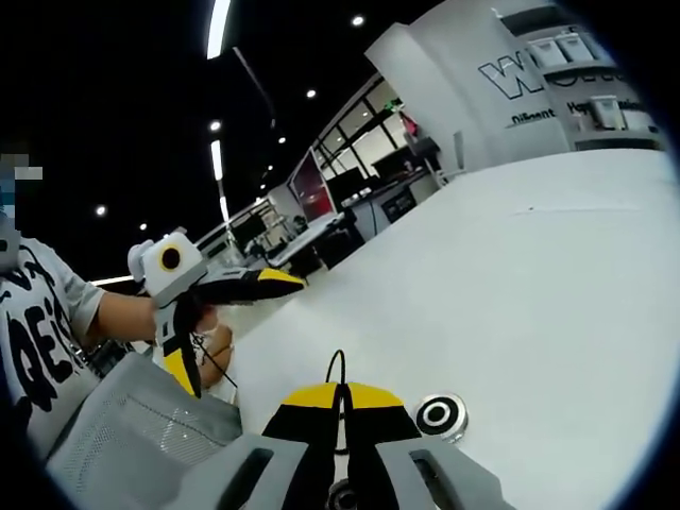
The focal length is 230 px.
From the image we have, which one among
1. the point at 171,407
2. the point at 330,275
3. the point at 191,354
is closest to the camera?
the point at 191,354

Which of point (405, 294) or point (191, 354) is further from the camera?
point (405, 294)

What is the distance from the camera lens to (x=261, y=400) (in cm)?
26.6

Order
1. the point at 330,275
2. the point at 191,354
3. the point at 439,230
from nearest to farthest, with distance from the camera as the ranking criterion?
the point at 191,354 → the point at 439,230 → the point at 330,275

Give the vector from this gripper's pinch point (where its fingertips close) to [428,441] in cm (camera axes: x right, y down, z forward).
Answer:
(2.2, -1.1, -7.6)

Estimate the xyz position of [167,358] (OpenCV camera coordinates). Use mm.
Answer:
(-143, 72, 133)

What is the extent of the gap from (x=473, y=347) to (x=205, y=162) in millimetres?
3500

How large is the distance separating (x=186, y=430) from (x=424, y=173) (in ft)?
7.81

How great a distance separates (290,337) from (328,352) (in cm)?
13.0

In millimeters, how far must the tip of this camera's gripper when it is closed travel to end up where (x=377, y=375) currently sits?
106

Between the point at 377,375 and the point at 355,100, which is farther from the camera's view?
the point at 355,100

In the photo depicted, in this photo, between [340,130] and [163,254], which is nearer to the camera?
[163,254]

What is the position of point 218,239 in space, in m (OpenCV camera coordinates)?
(-2.577, -0.661, 4.151)

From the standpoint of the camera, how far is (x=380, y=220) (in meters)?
1.93

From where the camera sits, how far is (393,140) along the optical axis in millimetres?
2844

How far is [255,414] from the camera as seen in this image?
24.1cm

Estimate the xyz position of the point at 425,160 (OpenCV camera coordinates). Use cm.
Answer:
(86.5, -114.7, 202.3)

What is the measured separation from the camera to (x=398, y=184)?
191.5 cm

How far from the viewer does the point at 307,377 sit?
269 mm

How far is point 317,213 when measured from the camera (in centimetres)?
78.0

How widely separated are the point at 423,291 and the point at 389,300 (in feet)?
0.18

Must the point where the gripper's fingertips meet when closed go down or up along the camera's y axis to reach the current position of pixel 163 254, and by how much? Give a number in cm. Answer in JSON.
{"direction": "up", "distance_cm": 8.0}

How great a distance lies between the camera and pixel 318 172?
0.64 meters

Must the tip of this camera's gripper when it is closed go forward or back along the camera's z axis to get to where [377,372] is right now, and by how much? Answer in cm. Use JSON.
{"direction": "forward", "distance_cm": 9.3}

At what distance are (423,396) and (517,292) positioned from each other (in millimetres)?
154

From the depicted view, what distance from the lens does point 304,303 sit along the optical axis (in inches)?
20.79

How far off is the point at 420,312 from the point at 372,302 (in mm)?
105
